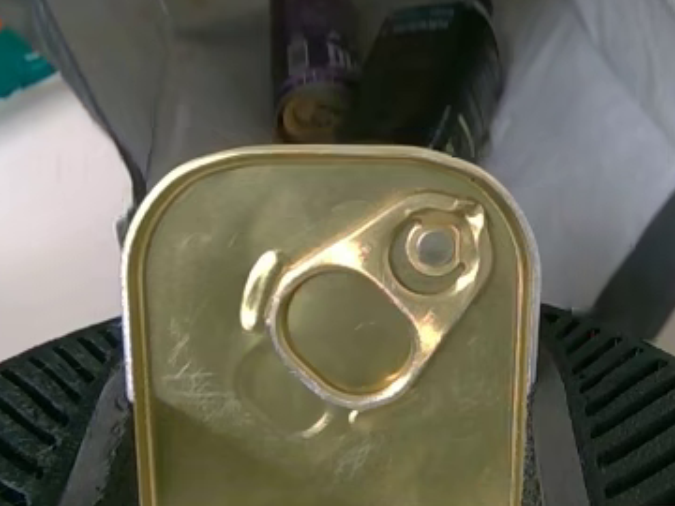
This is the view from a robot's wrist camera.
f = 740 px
pixel <321, 480> depth value - 0.098 m
Euclidean distance pixel <460, 182> to pixel <477, 23> - 0.326 m
nearest pick (pixel <353, 463>, pixel <477, 23>) - pixel <353, 463>
depth reading for pixel <240, 491> - 0.099 m
pixel <550, 319> depth from viewpoint - 0.110 m
pixel <171, 193> to pixel <353, 463> straight line - 0.043 m
